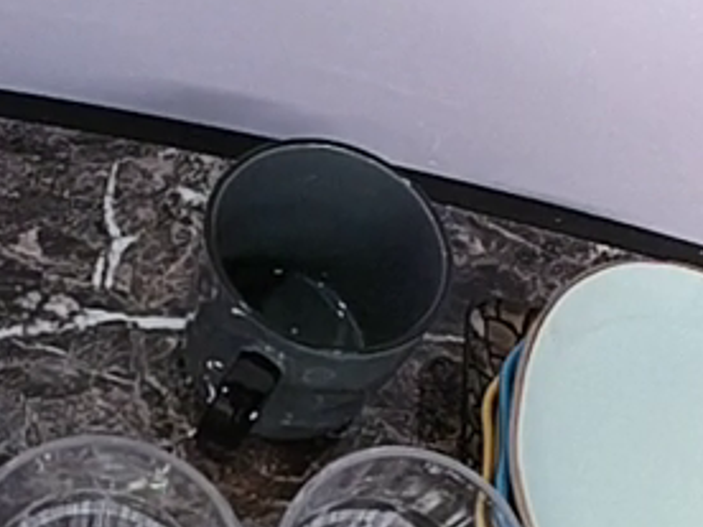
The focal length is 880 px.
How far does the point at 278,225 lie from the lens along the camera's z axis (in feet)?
1.14

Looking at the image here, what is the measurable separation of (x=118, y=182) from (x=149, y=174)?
15 millimetres

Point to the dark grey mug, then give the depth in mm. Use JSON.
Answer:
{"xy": [319, 283], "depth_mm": 379}

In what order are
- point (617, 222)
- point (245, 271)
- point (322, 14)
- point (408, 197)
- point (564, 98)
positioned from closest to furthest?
point (408, 197) → point (245, 271) → point (322, 14) → point (564, 98) → point (617, 222)

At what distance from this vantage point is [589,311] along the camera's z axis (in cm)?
34.6

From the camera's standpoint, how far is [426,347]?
1.303 ft

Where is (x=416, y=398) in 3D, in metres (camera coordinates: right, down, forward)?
(0.029, 0.058, 0.381)

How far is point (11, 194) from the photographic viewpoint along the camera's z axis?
14.83 inches

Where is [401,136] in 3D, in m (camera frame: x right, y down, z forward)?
(0.027, -0.066, 0.458)

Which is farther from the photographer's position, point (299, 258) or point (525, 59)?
point (525, 59)

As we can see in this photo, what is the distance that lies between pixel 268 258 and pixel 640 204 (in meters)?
0.25

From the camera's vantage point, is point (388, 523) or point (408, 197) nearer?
point (388, 523)

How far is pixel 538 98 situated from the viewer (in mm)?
433

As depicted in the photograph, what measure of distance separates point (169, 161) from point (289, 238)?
0.307 feet

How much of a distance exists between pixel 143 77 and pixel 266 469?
0.21 meters

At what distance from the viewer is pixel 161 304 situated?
0.37 meters

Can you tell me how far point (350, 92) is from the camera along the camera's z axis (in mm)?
434

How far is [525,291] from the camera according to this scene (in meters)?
0.43
